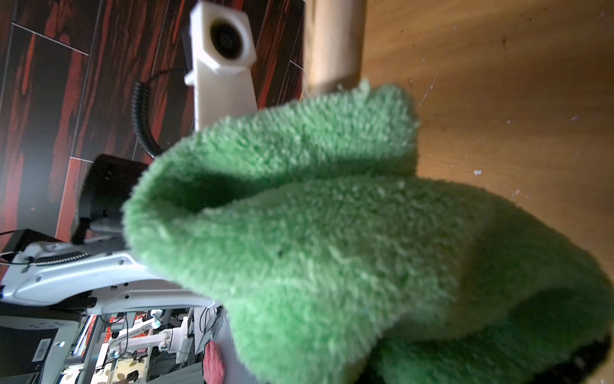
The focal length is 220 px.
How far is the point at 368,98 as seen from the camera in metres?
0.050

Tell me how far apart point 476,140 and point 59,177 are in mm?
845

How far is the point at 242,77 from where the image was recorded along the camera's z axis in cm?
13.3

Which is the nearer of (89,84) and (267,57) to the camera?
(89,84)

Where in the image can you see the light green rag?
[332, 233]

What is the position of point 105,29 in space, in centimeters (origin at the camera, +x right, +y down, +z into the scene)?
(-46.7, -34.2, 48.8)

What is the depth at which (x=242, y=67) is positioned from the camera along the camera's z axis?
0.129m

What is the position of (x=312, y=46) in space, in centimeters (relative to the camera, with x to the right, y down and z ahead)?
(0.1, -4.2, 6.7)

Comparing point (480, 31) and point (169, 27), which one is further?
point (169, 27)

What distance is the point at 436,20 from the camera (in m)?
0.337

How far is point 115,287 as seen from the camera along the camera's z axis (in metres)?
0.311

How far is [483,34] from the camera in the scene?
0.903ft

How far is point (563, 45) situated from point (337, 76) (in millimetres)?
300

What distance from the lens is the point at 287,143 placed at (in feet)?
0.177

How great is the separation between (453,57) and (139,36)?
2.222 ft

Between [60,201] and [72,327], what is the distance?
421 mm

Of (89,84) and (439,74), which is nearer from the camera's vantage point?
(439,74)

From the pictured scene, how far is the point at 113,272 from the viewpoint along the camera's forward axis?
9.46 inches
